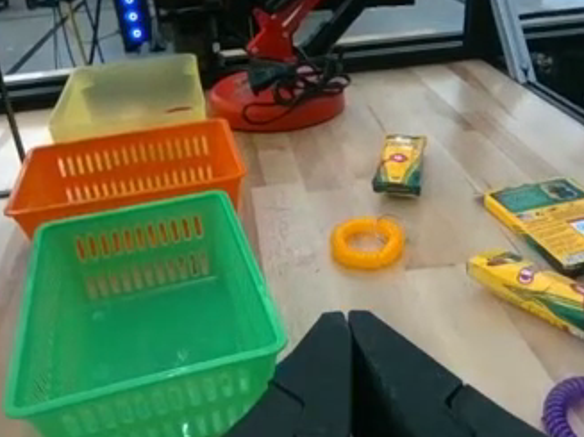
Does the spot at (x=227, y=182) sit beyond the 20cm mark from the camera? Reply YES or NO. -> YES
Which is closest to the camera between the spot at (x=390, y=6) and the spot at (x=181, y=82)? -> spot at (x=181, y=82)
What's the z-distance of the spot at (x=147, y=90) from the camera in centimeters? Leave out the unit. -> 63.1
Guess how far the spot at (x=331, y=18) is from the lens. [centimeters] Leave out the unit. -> 70.3
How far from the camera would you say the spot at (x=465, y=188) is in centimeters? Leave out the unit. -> 45.5
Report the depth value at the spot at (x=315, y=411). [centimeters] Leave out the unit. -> 6.7
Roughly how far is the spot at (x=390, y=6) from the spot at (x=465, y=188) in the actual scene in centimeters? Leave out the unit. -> 67.1
